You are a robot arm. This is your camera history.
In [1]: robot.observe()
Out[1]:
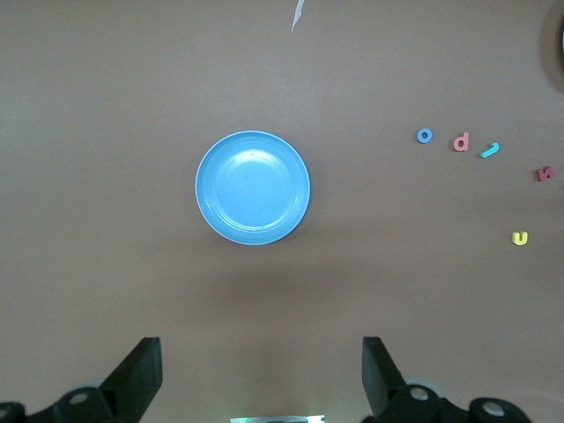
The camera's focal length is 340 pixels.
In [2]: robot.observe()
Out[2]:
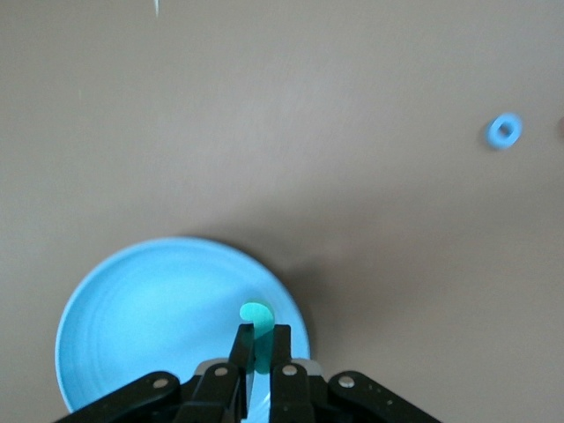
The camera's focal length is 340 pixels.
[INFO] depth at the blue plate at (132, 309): 0.275 m
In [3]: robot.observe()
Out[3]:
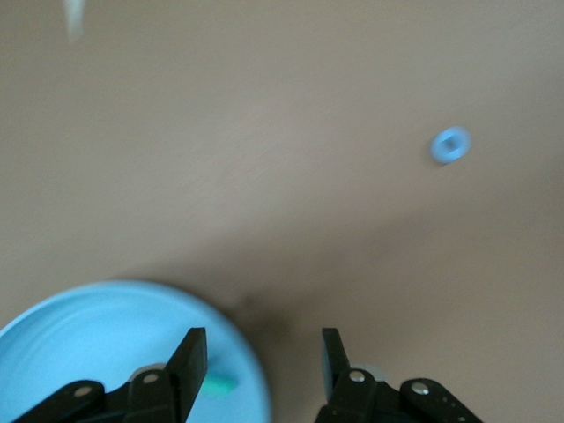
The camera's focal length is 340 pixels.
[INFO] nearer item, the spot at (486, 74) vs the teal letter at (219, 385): the teal letter at (219, 385)
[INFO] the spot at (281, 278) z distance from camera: 0.254 m
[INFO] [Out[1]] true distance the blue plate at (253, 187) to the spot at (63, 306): 0.432 m
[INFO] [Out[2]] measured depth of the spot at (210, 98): 0.265 m
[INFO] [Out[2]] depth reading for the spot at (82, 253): 0.275 m
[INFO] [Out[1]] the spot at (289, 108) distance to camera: 0.583 m
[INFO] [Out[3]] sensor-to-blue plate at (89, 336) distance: 0.234 m
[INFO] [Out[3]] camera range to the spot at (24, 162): 0.234 m
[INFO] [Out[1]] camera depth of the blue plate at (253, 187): 0.601 m
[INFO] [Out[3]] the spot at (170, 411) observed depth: 0.090 m
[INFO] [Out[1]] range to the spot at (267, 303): 0.647 m
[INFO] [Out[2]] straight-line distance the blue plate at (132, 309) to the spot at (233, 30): 0.234 m
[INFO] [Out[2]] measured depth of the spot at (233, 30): 0.259 m
